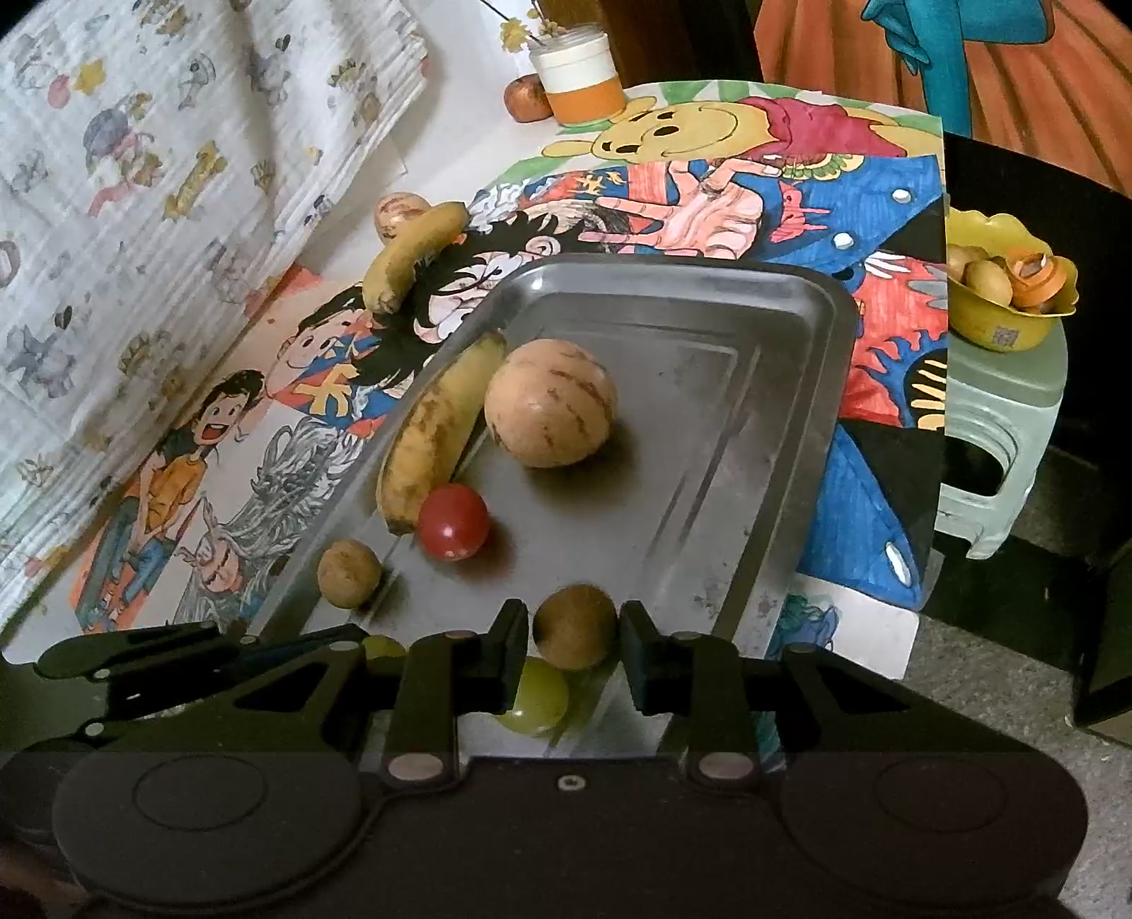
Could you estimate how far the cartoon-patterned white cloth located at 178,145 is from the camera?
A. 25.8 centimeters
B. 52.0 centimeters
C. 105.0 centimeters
A
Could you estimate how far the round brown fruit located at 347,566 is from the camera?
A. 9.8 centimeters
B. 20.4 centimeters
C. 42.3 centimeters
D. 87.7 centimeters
B
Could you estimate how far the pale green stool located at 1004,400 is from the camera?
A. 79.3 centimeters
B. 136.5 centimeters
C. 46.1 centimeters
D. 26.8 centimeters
C
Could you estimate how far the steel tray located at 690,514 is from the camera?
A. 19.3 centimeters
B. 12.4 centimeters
A
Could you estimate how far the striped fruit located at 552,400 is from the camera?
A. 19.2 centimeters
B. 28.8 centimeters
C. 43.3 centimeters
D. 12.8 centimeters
A
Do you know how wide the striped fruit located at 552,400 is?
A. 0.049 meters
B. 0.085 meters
A
